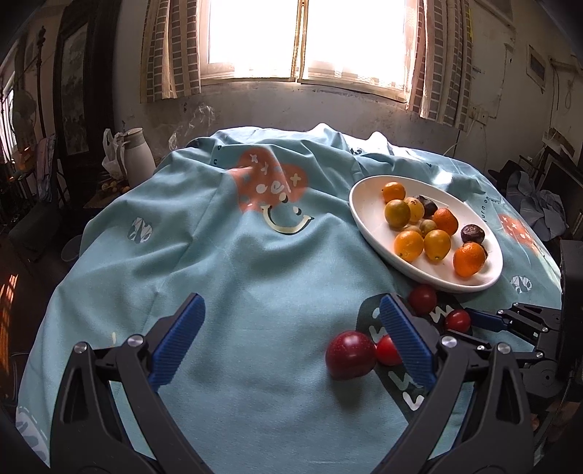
Pixel (279,307) sits 19.0 cm from the camera.
The distance between the lens and the plum located at (350,354) is 13.7 cm.
The segment joining the cloth located at (255,255) and pixel (375,166) has a length of 29.7 cm.
From the camera's viewpoint, the farther of the pale jug located at (137,157) and the cloth located at (255,255) is the pale jug.
The distance from the camera to pixel (304,388) comes out to 13.9 cm.
